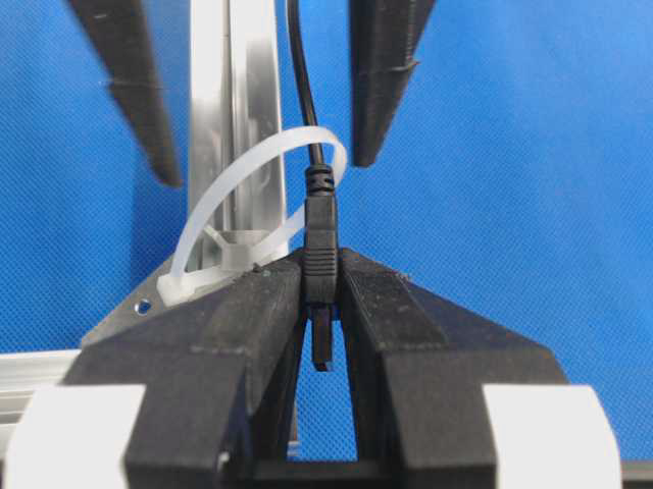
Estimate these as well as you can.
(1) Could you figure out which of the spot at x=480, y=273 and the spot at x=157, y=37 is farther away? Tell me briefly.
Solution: My answer is the spot at x=157, y=37.
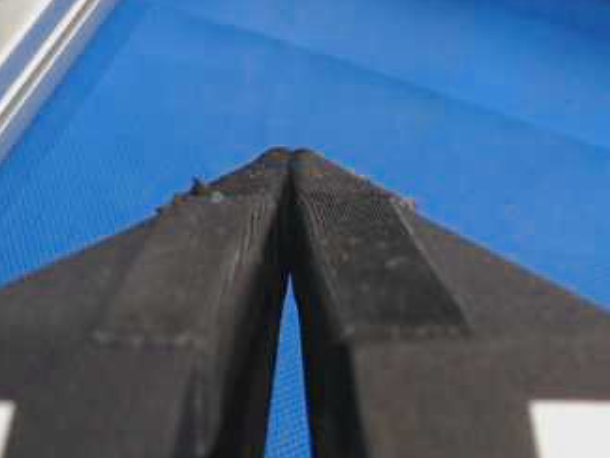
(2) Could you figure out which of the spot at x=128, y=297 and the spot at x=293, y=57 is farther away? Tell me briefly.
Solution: My answer is the spot at x=293, y=57.
